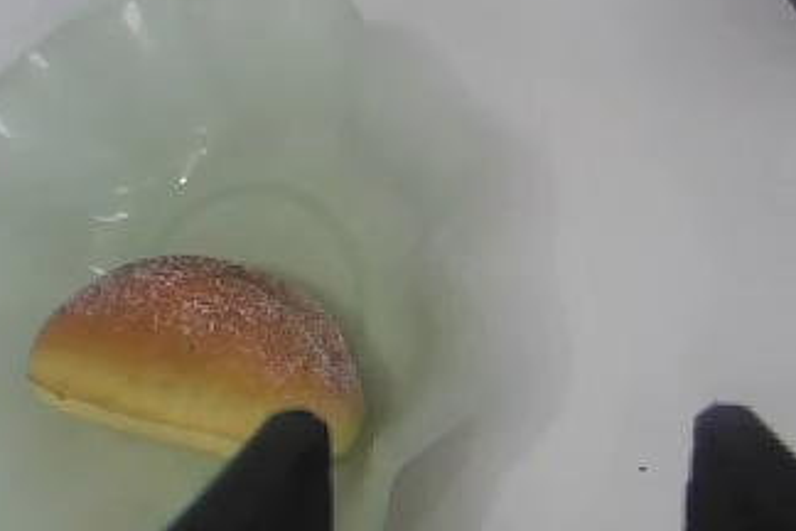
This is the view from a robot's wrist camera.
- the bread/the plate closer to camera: the bread
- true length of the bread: 4 inches
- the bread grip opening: 2 inches
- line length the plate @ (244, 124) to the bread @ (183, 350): 4 inches
